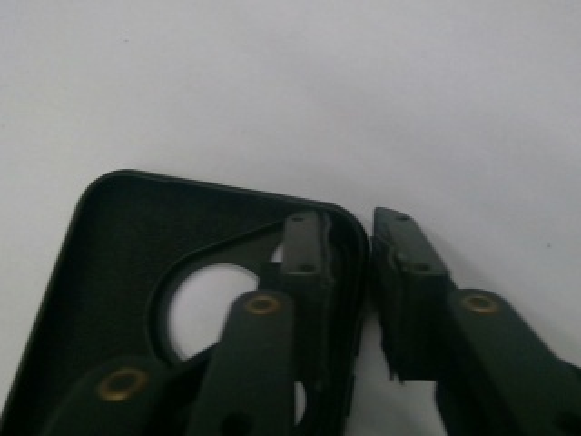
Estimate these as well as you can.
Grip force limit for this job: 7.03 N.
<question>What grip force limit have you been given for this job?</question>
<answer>The grip force limit is 7.03 N.</answer>
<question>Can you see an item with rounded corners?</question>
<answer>Yes, there is a dark, flat item with rounded corners.</answer>
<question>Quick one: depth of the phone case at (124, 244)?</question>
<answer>9.8 centimetres</answer>
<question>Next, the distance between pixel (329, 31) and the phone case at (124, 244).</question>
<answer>9.5 centimetres</answer>
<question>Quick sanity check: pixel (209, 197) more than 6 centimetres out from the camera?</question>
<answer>yes</answer>
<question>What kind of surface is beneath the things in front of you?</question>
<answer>They are on a plain, whitish surface.</answer>
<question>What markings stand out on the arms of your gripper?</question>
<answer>Brass-coloured rings</answer>
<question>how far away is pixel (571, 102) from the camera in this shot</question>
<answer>12.1 centimetres</answer>
